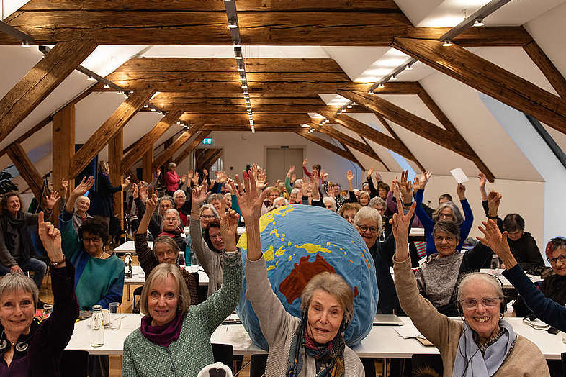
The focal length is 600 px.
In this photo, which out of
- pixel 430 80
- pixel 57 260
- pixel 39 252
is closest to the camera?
pixel 57 260

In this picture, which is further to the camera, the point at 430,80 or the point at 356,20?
the point at 430,80

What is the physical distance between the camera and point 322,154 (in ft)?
87.6

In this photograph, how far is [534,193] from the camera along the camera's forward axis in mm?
9967

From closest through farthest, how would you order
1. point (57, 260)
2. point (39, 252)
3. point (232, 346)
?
point (57, 260) → point (232, 346) → point (39, 252)

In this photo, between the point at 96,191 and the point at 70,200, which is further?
the point at 96,191

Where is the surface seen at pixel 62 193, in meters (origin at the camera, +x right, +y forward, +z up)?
(-3.17, 8.47, -0.08)

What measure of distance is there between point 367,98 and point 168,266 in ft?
29.0

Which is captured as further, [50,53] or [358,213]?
[50,53]

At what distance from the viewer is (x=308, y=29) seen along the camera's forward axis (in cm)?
645

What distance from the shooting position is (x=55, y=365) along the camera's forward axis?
2.68 metres

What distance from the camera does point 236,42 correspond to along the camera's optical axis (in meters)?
6.63

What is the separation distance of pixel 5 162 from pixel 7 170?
3.73 feet

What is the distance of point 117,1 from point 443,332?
5.06 meters

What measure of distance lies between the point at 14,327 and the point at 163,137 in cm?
1971

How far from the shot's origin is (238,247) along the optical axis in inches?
132

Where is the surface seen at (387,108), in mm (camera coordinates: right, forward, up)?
(1926, 11203, 1468)

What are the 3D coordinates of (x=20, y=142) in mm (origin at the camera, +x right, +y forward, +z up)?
(-4597, 10285, 801)

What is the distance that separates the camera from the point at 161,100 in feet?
45.5

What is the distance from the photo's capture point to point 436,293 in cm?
451

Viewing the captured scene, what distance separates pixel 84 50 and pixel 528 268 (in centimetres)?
515

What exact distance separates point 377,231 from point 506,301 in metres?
1.23

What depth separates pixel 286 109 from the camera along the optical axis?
1680 cm
